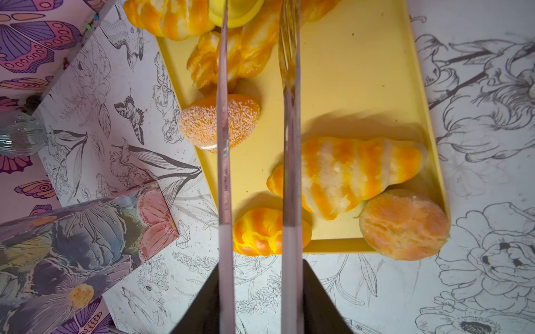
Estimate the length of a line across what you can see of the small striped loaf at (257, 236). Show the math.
Real size ≈ 5.9 cm
Edge pixels: (257, 208), (257, 255)
Size in pixels = 255 - 208 = 47 px
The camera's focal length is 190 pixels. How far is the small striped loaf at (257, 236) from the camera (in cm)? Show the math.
Distance = focal length × real size / size in pixels = 190 × 5.9 / 47 = 23.9 cm
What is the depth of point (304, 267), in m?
0.087
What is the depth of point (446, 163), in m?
0.171
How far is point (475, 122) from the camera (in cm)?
15.7
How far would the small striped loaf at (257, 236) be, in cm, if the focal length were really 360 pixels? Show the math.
Distance = focal length × real size / size in pixels = 360 × 5.9 / 47 = 45.2 cm
